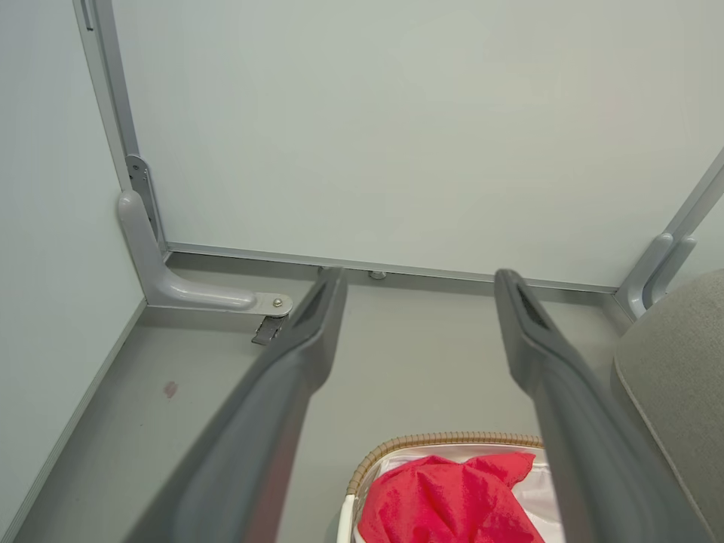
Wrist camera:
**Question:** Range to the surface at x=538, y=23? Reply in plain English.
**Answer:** I'd say 44.7 cm.

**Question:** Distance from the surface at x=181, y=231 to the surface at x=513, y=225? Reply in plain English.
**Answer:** roughly 59.8 cm

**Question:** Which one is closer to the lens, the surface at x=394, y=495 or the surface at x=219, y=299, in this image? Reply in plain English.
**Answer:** It looks like the surface at x=394, y=495 is nearer.

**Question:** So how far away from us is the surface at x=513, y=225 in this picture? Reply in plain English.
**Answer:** Its depth is about 66.0 cm.

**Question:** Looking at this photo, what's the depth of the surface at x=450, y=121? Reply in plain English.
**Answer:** The surface at x=450, y=121 sits about 53.5 cm away.

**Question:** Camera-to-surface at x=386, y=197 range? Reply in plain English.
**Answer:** Maybe 62.4 cm.

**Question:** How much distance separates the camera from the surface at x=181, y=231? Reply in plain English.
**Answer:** That's 67.0 cm.

